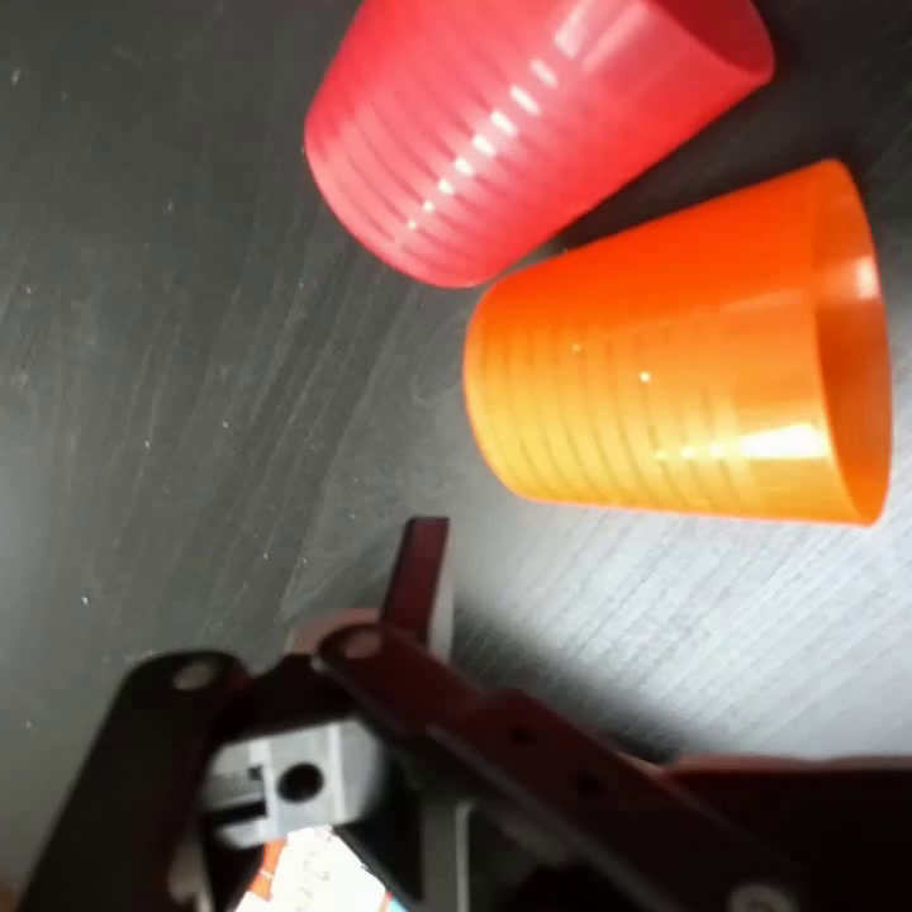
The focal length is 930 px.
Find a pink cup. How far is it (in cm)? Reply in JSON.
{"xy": [509, 132], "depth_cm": 18.0}
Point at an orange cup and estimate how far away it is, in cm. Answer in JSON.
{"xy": [663, 375], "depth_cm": 17.7}
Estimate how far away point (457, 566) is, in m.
0.304
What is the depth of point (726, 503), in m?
0.187
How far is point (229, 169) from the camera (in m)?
0.275
